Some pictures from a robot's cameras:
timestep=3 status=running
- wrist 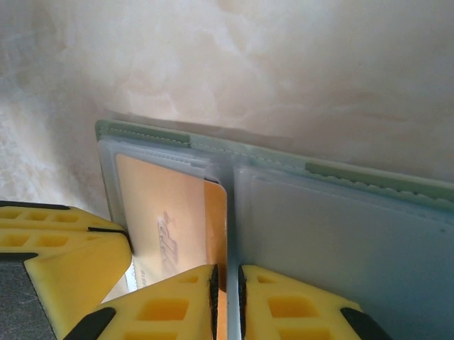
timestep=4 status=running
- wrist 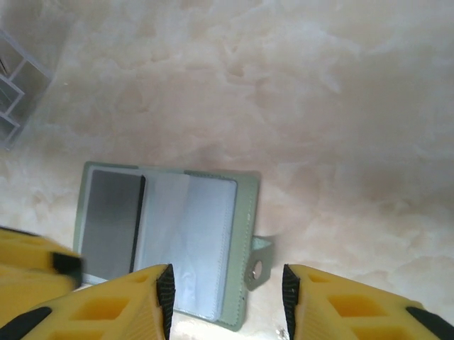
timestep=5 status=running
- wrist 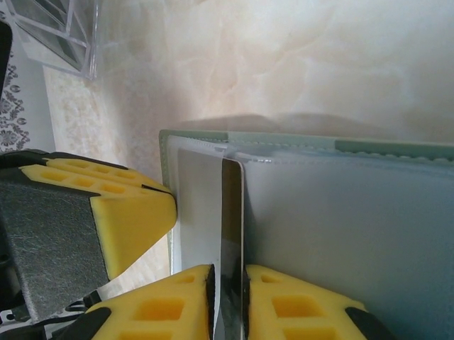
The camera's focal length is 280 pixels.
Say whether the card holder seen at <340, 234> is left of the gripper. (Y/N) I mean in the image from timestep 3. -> N
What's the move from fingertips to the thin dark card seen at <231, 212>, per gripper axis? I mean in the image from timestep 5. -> My fingers reach the thin dark card seen at <231, 212> once I move 0.001 m to the right, 0.015 m up and 0.017 m forward.
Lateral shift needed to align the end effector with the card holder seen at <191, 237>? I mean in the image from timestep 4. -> To be in line with the card holder seen at <191, 237>, the fingertips should slide 0.026 m to the left.
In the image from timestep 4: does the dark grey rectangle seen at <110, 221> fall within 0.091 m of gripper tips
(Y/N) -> N
